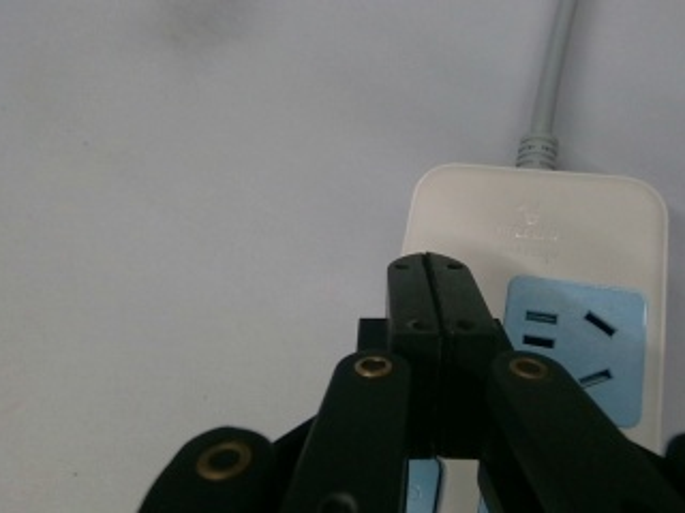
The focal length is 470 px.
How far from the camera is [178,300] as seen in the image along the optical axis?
182mm

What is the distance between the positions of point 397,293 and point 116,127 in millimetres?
187

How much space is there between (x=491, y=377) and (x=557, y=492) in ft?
0.072

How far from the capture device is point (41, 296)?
20.3 cm

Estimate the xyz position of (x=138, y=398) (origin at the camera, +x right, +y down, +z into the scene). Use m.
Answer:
(-0.074, 0.052, 0.175)

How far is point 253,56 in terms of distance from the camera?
209 mm

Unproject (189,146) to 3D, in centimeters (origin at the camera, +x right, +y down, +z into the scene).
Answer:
(-6.5, -4.7, 20.4)

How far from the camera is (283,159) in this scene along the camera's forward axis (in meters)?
0.187

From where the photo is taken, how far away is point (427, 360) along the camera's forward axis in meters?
0.074

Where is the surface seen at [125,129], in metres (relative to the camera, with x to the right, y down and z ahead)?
(-0.098, -0.058, 0.218)

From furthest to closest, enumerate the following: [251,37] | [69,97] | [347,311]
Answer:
1. [69,97]
2. [251,37]
3. [347,311]

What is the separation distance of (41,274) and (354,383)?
0.191m

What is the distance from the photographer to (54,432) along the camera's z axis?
181 mm

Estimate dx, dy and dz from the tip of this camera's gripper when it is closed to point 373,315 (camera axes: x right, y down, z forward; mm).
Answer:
(-6, 13, 46)

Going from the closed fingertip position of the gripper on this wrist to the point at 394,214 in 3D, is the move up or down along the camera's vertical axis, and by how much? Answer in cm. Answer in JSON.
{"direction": "up", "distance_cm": 2.1}

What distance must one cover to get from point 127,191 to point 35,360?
77 millimetres

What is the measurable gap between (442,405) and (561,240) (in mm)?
70

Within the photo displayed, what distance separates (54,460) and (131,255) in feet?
0.263

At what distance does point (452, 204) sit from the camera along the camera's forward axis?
134mm

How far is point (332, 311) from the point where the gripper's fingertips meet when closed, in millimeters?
56

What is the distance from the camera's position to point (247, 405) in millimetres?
162

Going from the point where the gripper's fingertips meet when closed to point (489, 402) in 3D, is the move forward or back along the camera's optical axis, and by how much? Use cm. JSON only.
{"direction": "back", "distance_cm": 4.4}

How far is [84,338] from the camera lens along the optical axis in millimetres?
190

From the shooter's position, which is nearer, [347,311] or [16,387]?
[347,311]

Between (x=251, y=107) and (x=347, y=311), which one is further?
(x=251, y=107)

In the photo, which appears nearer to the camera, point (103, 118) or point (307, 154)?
point (307, 154)

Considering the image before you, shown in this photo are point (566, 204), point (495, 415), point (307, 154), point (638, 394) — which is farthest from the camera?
point (307, 154)
